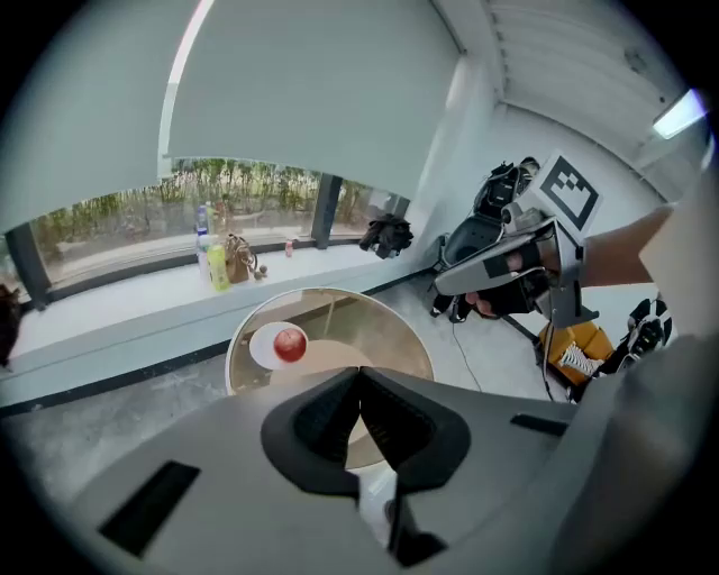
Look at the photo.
1. Which is more close to camera, the apple at (291, 344) or the point at (209, 345)?
apple at (291, 344)
2. Which is more close to camera, the point at (382, 263) or the point at (373, 138)?
point at (373, 138)
3. Which is more close to camera, the point at (280, 208) or the point at (476, 367)?
point at (280, 208)
4. Which is more close to camera, the point at (466, 383) or the point at (444, 172)?
point at (466, 383)
